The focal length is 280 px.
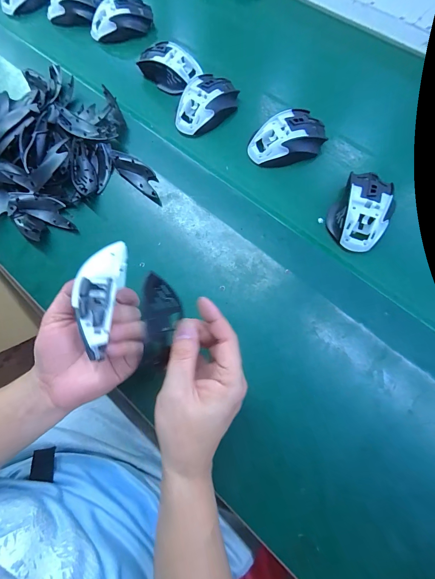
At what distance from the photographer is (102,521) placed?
0.967ft

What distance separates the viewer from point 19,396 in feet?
0.900

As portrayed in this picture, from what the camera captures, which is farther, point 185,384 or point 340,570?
point 340,570

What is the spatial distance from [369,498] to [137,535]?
0.832 ft

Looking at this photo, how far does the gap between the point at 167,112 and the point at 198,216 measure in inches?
8.05

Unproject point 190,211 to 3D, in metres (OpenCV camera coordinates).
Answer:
(-0.039, -0.111, 0.394)

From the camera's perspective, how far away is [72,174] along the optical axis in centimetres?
41.1

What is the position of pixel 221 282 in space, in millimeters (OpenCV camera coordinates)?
(5, -10, 364)

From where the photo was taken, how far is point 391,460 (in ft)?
0.974

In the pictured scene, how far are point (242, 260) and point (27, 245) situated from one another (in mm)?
309

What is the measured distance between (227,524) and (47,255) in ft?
1.467

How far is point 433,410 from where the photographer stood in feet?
1.013

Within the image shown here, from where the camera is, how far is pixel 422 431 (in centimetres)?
30.4

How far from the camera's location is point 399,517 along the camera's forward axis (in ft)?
0.929

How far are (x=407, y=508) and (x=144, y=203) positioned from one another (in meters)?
0.475

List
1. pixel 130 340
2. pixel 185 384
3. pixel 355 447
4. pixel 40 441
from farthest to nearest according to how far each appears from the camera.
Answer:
pixel 40 441 → pixel 355 447 → pixel 130 340 → pixel 185 384

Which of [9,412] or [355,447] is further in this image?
[355,447]

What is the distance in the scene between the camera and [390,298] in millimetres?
348

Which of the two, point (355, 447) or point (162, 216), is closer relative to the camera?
point (355, 447)

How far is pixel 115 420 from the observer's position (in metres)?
0.427

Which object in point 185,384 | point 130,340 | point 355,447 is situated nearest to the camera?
point 185,384

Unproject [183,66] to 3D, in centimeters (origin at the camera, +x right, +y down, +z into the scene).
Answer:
(-5.6, -37.1, 45.9)

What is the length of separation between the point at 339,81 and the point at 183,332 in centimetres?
73.2
